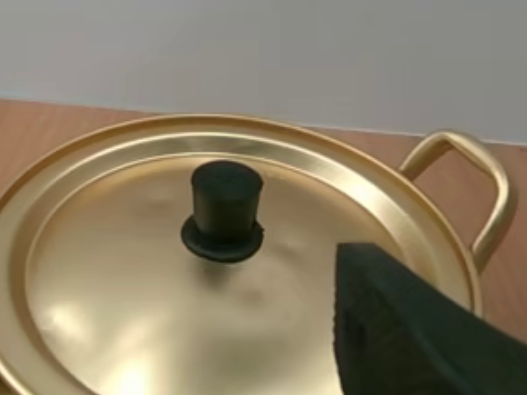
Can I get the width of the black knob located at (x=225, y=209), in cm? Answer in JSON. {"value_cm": 2.0}
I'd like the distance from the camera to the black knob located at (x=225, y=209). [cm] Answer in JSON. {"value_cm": 21.9}
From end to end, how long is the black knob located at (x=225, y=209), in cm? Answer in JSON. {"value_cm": 3.2}
